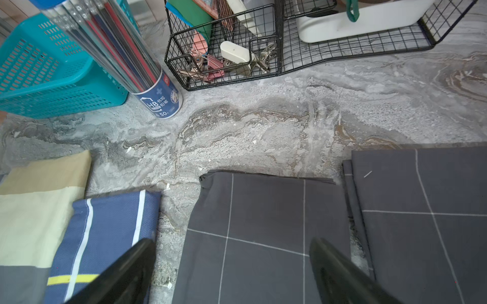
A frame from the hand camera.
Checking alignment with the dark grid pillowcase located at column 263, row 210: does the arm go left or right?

right

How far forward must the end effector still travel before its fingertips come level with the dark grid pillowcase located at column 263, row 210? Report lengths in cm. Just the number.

9.7

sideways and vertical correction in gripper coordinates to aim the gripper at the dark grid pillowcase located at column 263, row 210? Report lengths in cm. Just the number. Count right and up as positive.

[3.2, -7.0]

